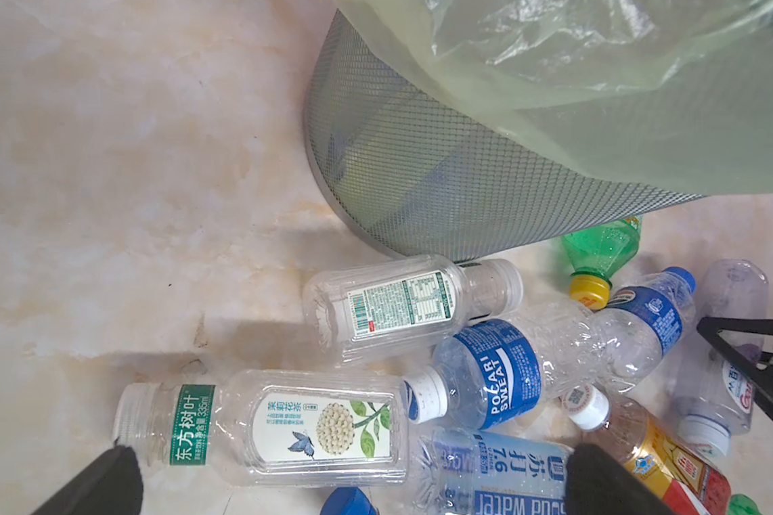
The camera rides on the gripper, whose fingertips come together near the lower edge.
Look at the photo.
Distance between end-effector fingertips and the blue-labelled bottle at (x=519, y=361)?
Something like 24.2 centimetres.
does the white-labelled bottle at (x=384, y=310) fall within 10 centimetres of gripper tips
no
